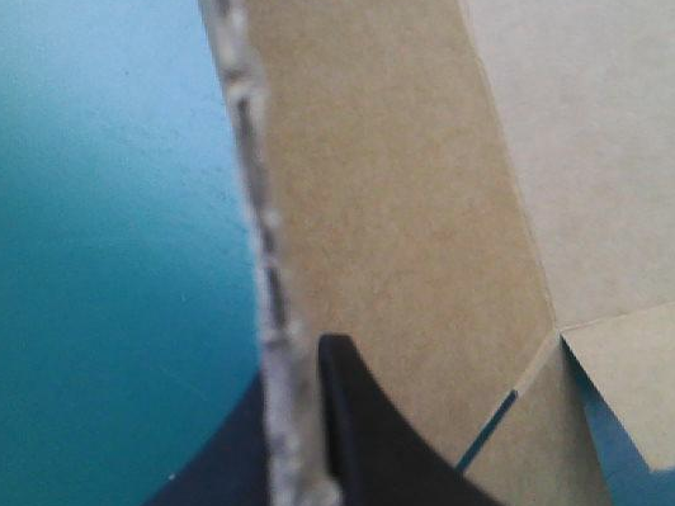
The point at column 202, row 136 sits 14.9 inches from the camera.
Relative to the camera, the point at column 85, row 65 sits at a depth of 15.7 inches.
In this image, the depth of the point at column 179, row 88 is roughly 15.2 inches.
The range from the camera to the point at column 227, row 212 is 14.5 inches.
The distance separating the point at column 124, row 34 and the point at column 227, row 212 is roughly 5.6 inches.
